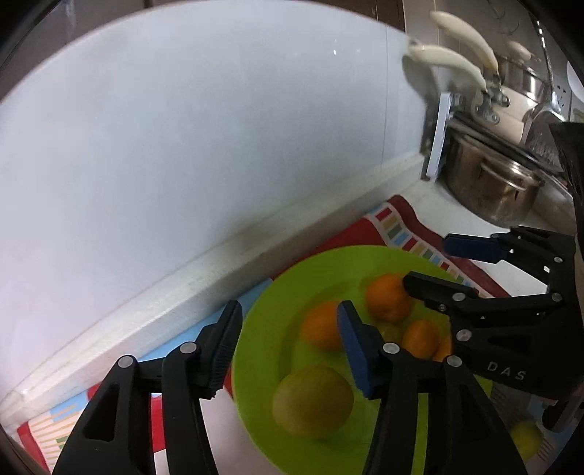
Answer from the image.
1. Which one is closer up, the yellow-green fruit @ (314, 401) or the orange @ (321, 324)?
Going with the yellow-green fruit.
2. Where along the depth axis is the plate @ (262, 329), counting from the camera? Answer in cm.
I'd say 17.0 centimeters.
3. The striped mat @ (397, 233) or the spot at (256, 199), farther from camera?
My answer is the striped mat @ (397, 233).
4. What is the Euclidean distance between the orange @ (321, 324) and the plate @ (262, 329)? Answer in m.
I get 0.048 meters.
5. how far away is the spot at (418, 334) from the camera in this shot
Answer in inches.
That's 5.4 inches.
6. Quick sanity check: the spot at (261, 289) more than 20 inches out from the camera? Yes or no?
No
